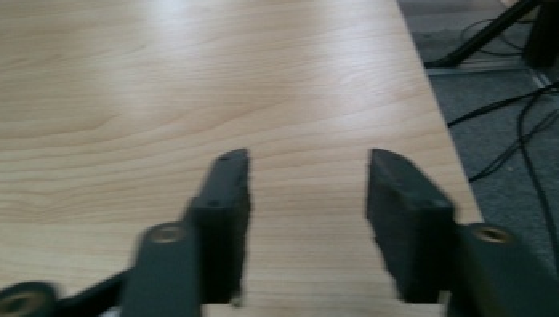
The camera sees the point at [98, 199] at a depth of 18 centimetres.
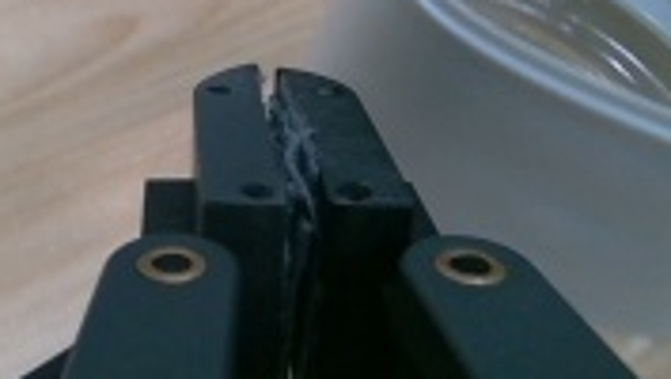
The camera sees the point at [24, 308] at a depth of 17 centimetres.
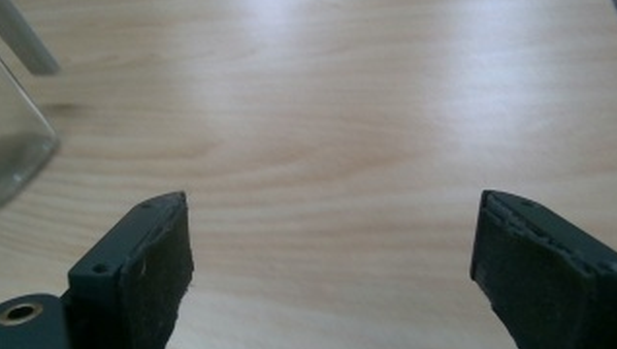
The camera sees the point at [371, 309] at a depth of 15 centimetres.
